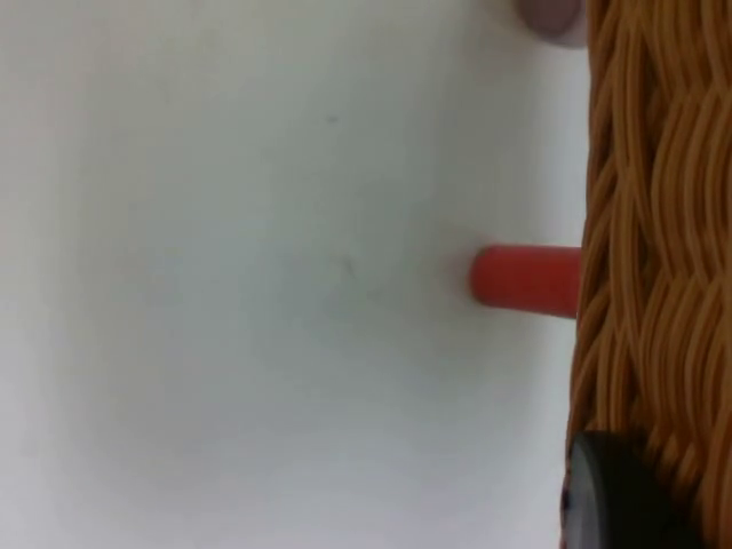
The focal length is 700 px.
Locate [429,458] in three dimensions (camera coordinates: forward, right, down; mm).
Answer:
(308, 26, 75)

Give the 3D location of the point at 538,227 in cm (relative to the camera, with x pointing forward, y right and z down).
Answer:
(33.4, 8.0, -2.9)

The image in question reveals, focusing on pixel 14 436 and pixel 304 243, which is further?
pixel 304 243

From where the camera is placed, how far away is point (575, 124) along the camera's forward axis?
344 mm

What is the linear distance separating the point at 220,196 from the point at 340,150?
0.053 metres

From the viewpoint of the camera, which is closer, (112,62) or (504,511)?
(112,62)

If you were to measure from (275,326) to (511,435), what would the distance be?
0.133m

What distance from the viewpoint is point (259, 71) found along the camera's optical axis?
260 mm

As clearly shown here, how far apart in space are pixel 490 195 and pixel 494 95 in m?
0.045

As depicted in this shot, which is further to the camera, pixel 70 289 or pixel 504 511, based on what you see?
pixel 504 511

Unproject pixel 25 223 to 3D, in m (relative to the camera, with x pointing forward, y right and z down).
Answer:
(0.223, -0.109, -0.020)

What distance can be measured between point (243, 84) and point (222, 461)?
0.139 m

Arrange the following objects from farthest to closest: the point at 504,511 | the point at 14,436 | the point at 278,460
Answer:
the point at 504,511
the point at 278,460
the point at 14,436

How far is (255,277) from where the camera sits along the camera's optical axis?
263 mm

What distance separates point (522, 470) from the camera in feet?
1.101

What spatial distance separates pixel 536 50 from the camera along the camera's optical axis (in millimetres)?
329

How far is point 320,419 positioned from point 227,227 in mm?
85

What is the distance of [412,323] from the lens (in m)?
0.300

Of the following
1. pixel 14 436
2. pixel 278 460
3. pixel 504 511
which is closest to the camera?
pixel 14 436

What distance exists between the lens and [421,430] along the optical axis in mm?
305

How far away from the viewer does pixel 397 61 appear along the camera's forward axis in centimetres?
28.9

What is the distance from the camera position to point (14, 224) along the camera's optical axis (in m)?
0.222
